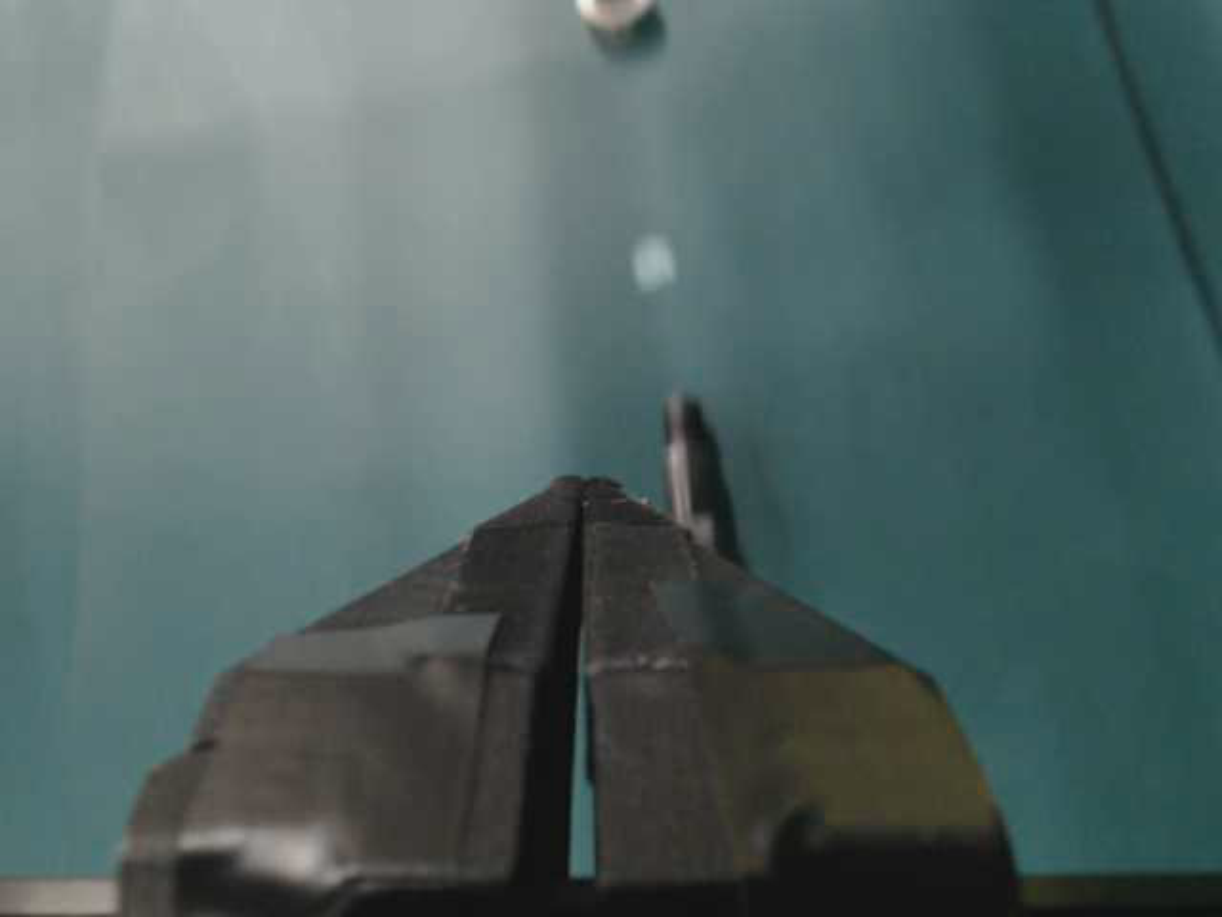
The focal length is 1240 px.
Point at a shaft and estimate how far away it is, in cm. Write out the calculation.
Position in the image: (686, 465)
Endpoints: (665, 472), (715, 471)
Size in the image = sqrt((715 - 665)^2 + (472 - 471)^2) = 50 px
True size: about 1.4 cm
Depth = focal length * true size / size in the image = 1240 * 1.4 / 50 = 34.7 cm
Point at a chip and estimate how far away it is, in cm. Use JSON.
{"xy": [653, 260], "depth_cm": 36.8}
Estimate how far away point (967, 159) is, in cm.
36.4
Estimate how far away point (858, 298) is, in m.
0.35
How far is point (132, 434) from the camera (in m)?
0.37
